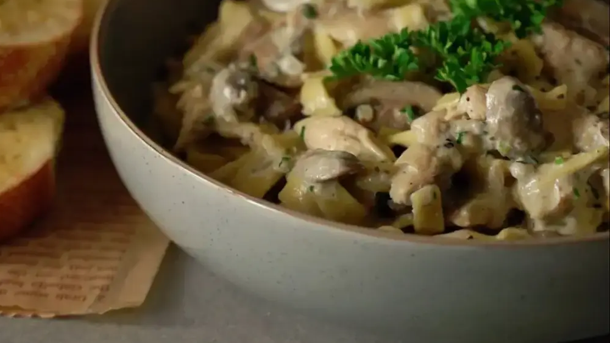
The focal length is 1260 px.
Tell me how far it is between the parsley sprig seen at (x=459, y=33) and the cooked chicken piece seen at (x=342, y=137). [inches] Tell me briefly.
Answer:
Around 2 in, point to point.
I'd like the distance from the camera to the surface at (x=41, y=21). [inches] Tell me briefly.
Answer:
It's about 17 in away.
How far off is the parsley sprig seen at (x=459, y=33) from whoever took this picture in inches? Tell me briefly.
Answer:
Maybe 15 in.
